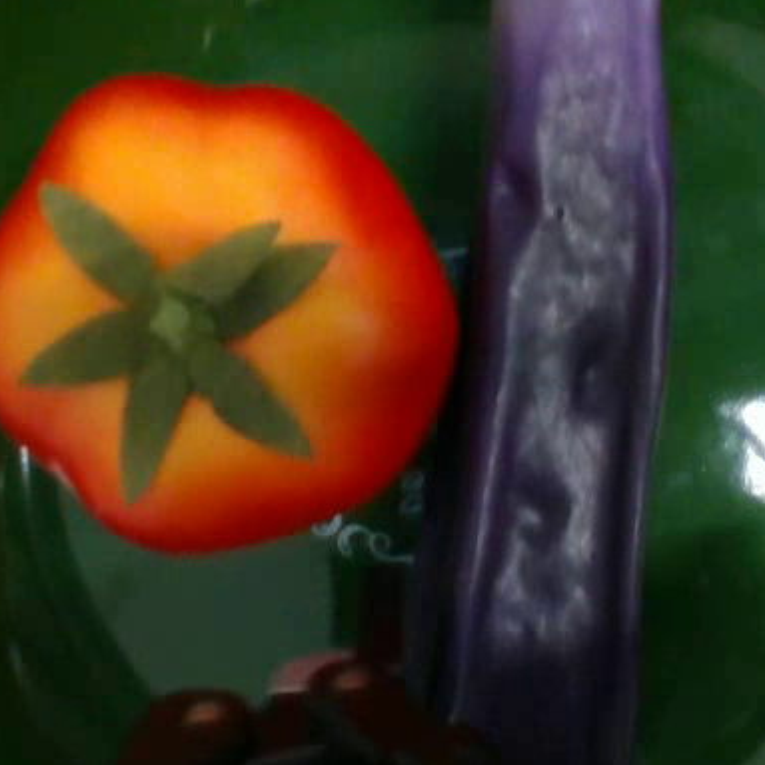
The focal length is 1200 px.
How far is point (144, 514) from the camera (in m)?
0.17
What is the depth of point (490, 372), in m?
0.18
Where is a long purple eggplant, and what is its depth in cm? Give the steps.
Position in the image: (528, 620)
Edges: (458, 380), (659, 397)
Size in pixels = √((659 - 458)² + (397 - 380)²) = 202 px
Real size ≈ 3.1 cm
Depth = focal length · real size / size in pixels = 1200 · 3.1 / 202 = 18.4 cm
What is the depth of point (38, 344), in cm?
17.4
